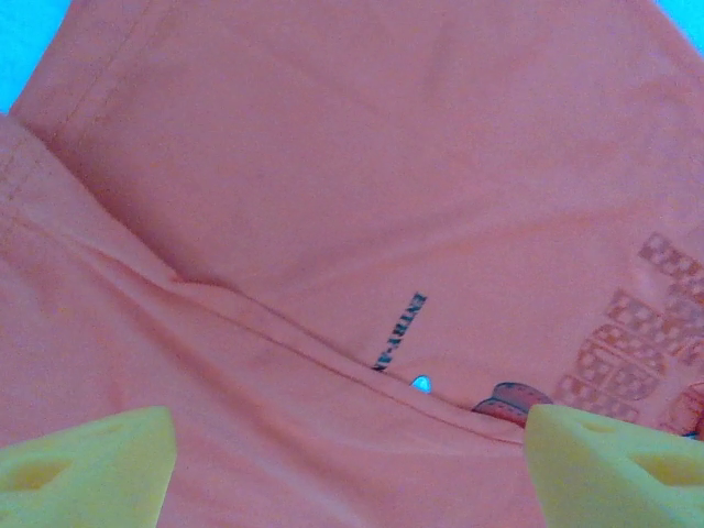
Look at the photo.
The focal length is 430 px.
In this picture, how far from the camera is the spot at (x=44, y=57)? In centimetres, please. Format: JSON
=> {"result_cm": 14.0}
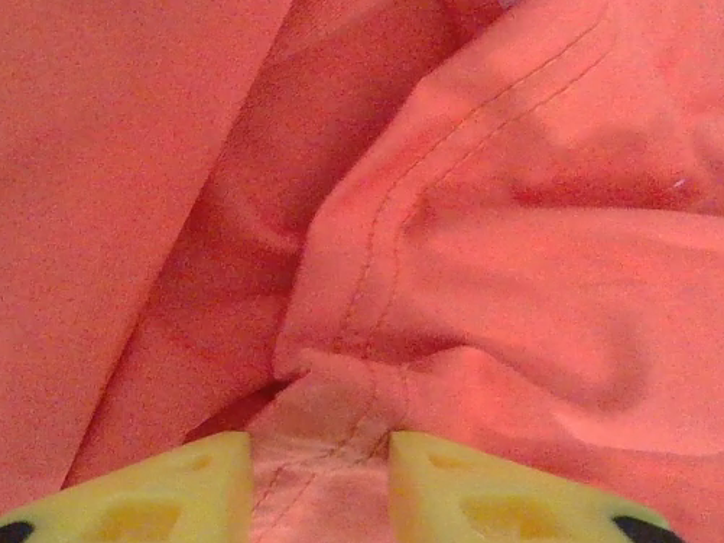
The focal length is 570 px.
In this picture, how far from the camera is the spot at (x=718, y=296)? In centimetres, please. Format: JSON
=> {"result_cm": 14.0}
